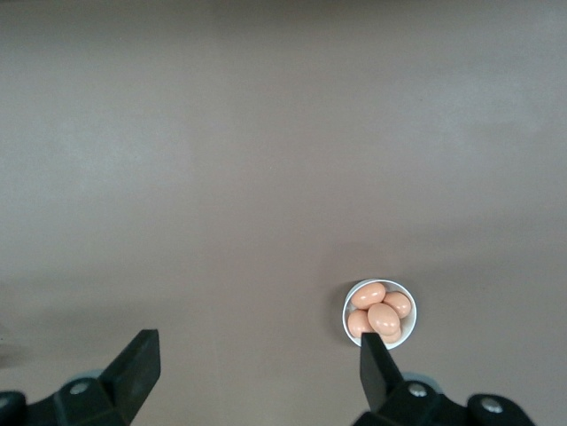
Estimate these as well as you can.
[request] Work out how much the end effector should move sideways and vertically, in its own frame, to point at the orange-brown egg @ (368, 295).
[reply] 14.8 cm right and 11.4 cm down
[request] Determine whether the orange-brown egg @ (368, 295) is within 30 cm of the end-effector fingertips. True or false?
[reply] false
